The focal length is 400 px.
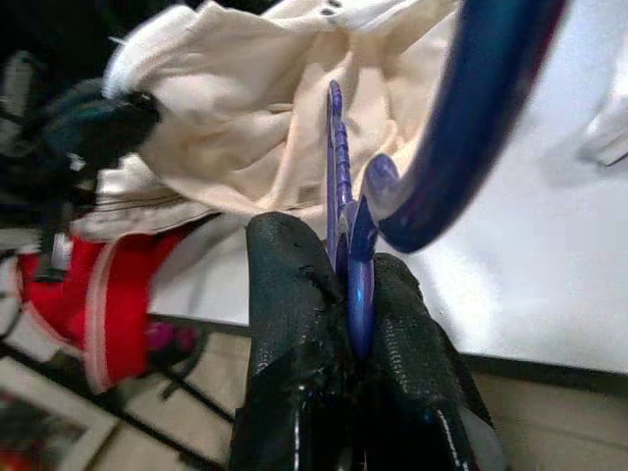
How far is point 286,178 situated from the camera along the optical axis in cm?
21.9

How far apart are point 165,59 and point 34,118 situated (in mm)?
66

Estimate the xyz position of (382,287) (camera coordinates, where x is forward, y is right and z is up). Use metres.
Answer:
(0.070, 0.012, -0.009)

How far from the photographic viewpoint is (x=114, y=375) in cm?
33.1

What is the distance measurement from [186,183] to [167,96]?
50 millimetres

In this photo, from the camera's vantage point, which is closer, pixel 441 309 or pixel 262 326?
pixel 262 326

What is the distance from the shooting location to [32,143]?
17.9 centimetres

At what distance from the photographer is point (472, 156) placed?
0.06 meters

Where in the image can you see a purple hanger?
(339, 185)

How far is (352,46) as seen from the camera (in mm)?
224

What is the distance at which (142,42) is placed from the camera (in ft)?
0.55

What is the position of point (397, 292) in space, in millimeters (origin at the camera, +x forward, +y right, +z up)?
(68, 15, -10)

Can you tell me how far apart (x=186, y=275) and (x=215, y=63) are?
0.622 ft

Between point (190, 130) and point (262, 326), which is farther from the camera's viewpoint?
point (190, 130)

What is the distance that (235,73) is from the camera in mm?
200

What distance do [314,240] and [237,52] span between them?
0.494 feet

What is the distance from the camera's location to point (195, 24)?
0.17 meters

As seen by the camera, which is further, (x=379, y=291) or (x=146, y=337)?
(x=146, y=337)
